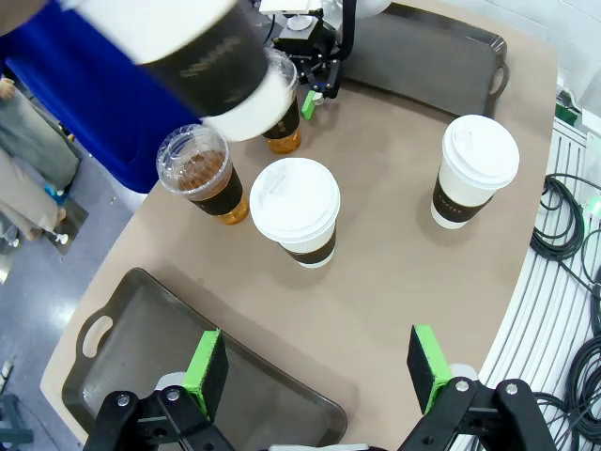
Seen from the camera, of pixel (417, 39) and pixel (234, 393) the further one is pixel (417, 39).
Relative to the camera, pixel (319, 319) sits at a depth of 442 millimetres.
The camera depth at pixel (439, 80) is 552 millimetres.
Pixel (421, 436) lies at roughly 74 millimetres from the camera.
Measured from the camera, pixel (84, 205) is 1705 millimetres away.
